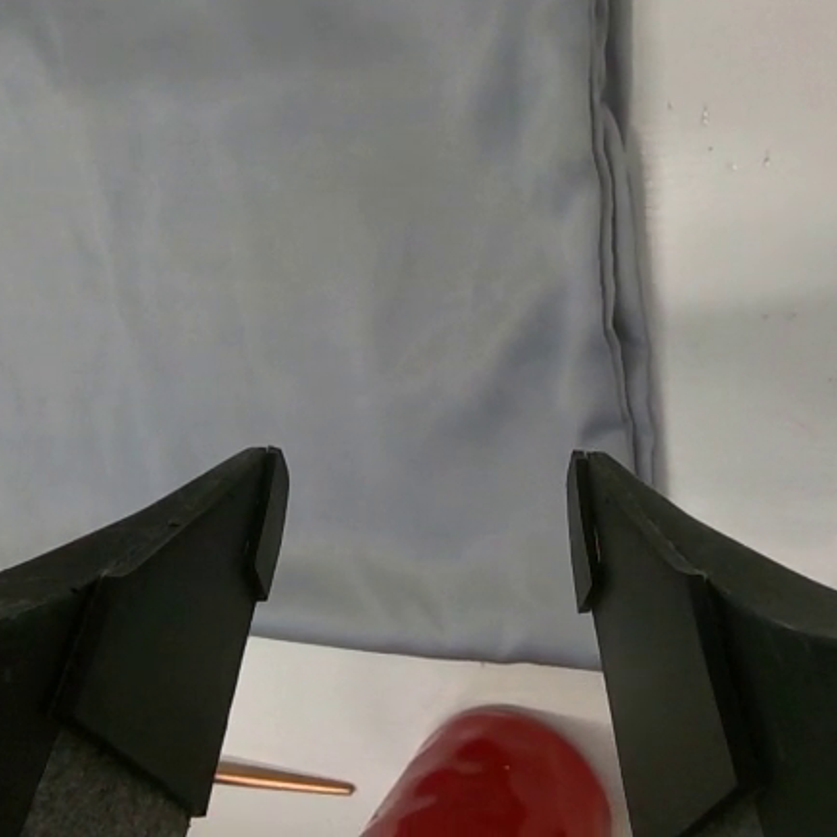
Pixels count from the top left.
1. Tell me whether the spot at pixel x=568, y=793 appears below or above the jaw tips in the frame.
below
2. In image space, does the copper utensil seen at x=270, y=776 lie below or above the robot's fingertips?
below
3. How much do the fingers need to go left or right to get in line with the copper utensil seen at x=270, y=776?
left by 8.1 cm
